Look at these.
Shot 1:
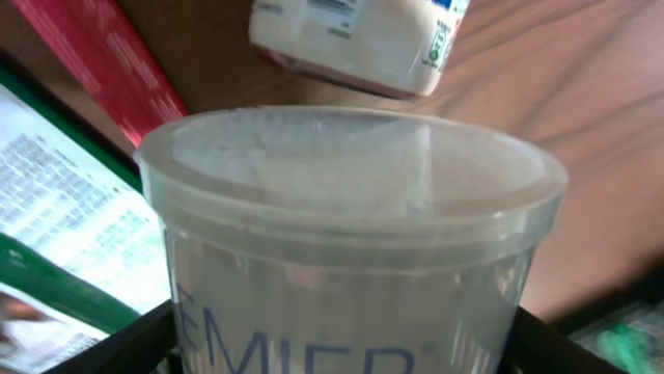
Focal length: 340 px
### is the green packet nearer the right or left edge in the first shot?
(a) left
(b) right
(a) left

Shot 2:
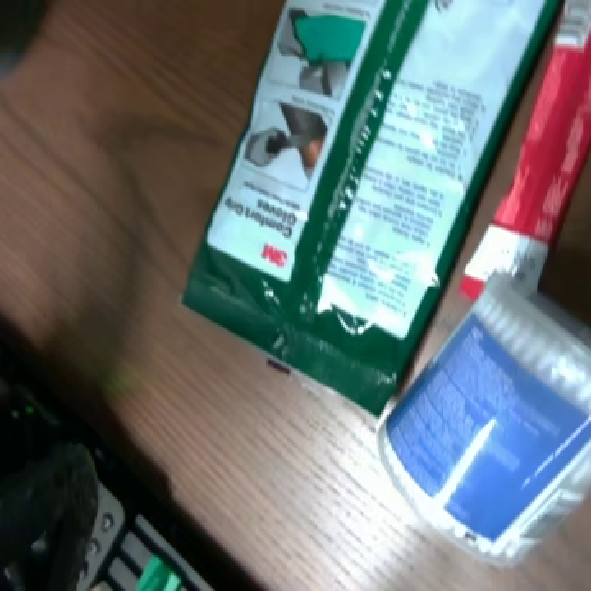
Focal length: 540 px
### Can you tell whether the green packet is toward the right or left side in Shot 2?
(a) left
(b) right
(b) right

